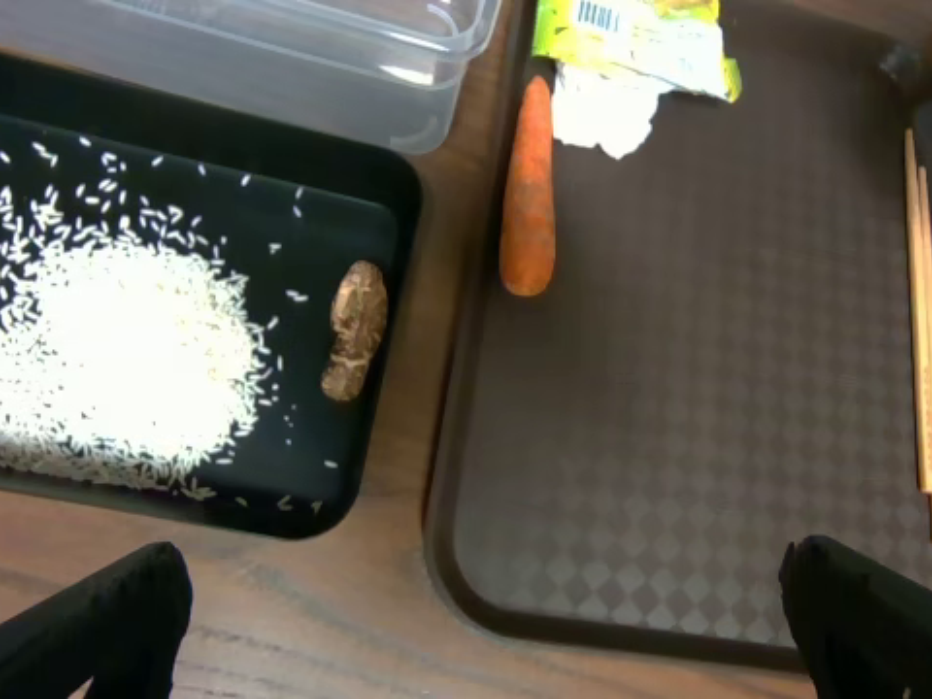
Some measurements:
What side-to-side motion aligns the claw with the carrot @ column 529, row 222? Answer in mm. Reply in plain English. The left/right gap between the gripper fingers and the carrot @ column 529, row 222 measures 21 millimetres to the right.
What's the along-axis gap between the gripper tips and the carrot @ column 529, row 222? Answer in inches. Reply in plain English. Looking down the gripper's axis, the fingertips are behind the carrot @ column 529, row 222 by 9.7 inches.
